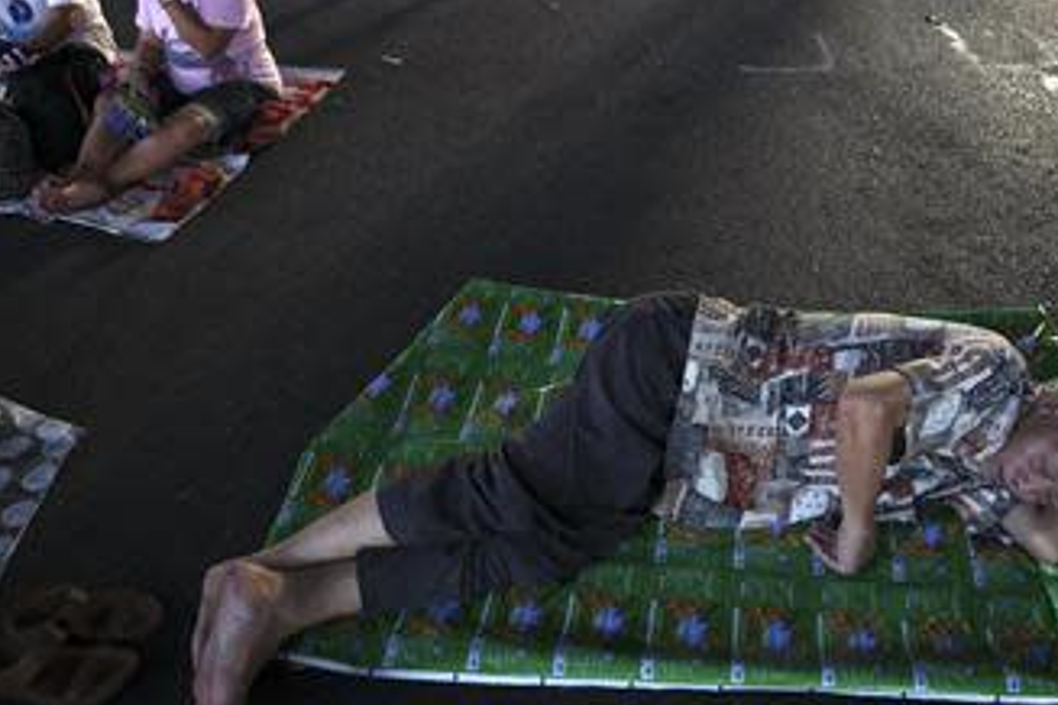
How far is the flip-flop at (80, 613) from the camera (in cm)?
250.4
